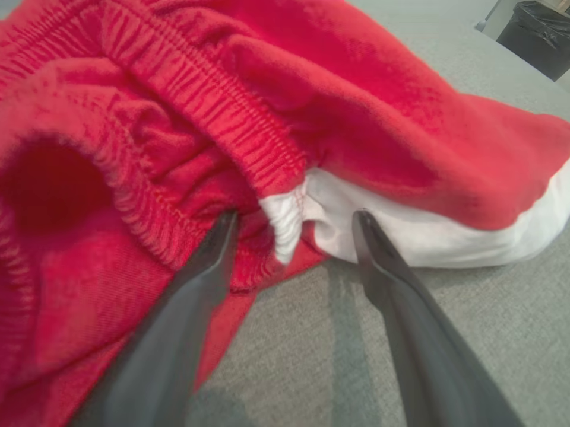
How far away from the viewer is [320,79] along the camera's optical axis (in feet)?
0.262

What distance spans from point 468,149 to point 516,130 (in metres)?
0.107

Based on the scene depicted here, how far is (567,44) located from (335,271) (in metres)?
1.202

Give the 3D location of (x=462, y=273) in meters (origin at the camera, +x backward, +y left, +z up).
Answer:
(-0.135, -0.083, -0.028)

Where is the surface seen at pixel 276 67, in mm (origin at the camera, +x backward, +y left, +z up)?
(-80, 2, 41)

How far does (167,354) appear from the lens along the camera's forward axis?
0.062 metres

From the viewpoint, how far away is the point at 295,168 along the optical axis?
90 mm

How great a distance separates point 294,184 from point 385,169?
0.029 metres

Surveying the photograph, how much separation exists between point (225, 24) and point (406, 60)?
59 mm

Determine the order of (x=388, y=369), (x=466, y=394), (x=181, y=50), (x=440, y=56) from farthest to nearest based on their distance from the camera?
(x=440, y=56), (x=388, y=369), (x=181, y=50), (x=466, y=394)

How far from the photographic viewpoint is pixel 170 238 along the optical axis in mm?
92

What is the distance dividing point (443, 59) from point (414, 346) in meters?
0.315

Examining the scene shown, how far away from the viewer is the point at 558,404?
0.380 ft

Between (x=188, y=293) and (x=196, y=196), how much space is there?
0.118 ft

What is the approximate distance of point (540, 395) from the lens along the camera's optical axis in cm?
11.5

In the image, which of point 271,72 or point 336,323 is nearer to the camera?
point 271,72

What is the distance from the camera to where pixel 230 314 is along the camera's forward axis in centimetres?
9.5

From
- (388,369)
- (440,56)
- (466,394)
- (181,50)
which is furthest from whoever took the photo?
(440,56)

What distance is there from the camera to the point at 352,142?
90 mm

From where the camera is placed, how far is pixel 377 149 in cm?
8.8

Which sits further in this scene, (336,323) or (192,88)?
(336,323)

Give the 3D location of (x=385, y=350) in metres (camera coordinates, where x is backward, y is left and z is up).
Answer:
(-0.107, -0.037, -0.050)

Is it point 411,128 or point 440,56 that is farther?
point 440,56
